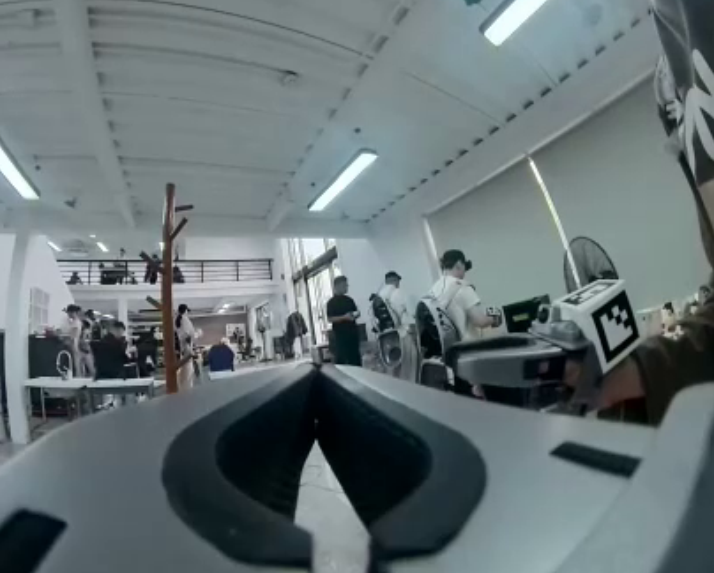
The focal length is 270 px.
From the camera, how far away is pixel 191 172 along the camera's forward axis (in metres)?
2.226

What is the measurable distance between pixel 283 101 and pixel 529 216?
2.923 metres

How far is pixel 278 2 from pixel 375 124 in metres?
1.432

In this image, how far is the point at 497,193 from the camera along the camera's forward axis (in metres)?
3.083

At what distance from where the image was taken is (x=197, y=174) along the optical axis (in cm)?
228.0

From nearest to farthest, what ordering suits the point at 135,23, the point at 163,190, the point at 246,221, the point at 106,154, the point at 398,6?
the point at 135,23, the point at 398,6, the point at 106,154, the point at 163,190, the point at 246,221

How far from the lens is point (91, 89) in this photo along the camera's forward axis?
2.914 ft

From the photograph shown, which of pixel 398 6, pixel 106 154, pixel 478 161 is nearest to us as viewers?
pixel 398 6

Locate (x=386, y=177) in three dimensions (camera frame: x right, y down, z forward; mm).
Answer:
(412, -1404, 3315)

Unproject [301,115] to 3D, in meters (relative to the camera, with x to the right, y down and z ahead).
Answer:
(-0.431, -1.415, 1.892)

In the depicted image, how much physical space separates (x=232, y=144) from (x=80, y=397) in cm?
324.9

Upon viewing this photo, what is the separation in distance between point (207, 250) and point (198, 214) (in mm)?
1337

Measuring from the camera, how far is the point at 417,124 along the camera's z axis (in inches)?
92.44

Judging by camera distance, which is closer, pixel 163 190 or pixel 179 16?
pixel 179 16

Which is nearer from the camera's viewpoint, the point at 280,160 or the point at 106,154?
the point at 106,154

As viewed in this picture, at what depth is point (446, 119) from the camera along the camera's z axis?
2.350 metres

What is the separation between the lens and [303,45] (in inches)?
48.92

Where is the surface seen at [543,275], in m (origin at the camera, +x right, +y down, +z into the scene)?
(2.173, -0.063, 2.901)

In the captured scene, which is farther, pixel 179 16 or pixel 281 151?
pixel 281 151

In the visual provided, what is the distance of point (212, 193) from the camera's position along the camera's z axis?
2.734 m

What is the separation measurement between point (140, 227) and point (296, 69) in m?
2.909

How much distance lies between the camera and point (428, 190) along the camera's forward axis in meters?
3.674

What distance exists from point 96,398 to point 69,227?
2181 millimetres
